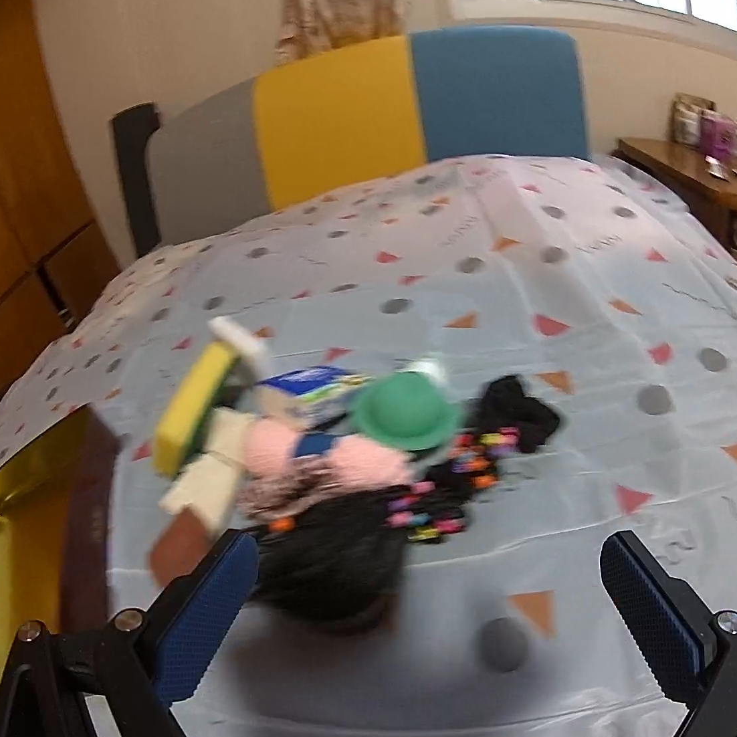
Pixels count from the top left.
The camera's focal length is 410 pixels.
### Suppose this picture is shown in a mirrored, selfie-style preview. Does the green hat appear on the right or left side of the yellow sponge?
left

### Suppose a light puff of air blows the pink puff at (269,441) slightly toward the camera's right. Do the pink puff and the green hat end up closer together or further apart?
closer together

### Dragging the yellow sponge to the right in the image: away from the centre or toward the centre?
toward the centre

